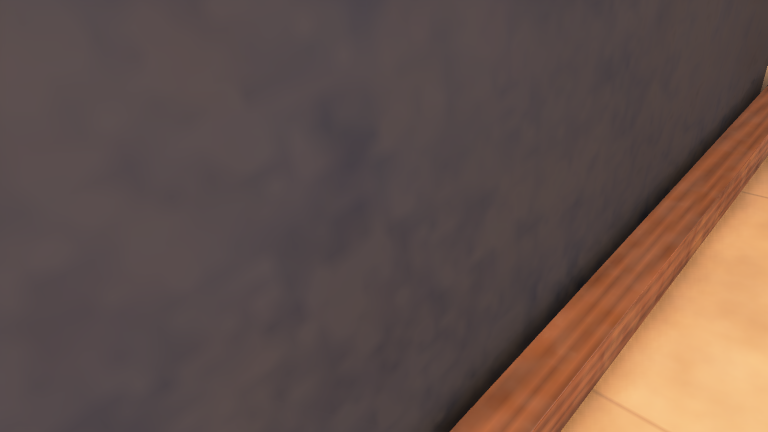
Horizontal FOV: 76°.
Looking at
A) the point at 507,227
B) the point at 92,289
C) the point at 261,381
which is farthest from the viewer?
the point at 507,227

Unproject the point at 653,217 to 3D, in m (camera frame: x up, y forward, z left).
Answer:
(-0.002, 0.820, -0.450)

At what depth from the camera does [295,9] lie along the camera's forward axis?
300mm

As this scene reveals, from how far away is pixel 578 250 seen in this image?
742mm

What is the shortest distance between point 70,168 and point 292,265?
0.522 feet

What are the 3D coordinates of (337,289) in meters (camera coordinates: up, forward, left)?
(-0.060, 0.403, 0.038)

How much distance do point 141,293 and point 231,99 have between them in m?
0.125

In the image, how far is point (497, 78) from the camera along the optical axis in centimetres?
46.5

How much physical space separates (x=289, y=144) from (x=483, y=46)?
21.2 centimetres

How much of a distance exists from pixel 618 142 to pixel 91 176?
0.685 m

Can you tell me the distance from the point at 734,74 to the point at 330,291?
3.559 feet

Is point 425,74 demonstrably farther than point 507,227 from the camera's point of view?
No

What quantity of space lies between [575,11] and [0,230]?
0.533 meters

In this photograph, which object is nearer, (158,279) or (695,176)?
(158,279)

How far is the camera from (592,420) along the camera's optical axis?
62.7cm

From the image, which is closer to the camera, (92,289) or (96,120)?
(96,120)

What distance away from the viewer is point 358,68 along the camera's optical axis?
0.347 m

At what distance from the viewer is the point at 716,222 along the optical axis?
2.937 ft

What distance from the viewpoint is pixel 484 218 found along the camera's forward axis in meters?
0.527

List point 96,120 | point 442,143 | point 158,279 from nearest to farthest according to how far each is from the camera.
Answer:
point 96,120
point 158,279
point 442,143

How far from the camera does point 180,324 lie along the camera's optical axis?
312mm

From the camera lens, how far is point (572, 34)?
53.5cm

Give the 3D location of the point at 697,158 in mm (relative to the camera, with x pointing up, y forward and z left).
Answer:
(123, 1051, -670)
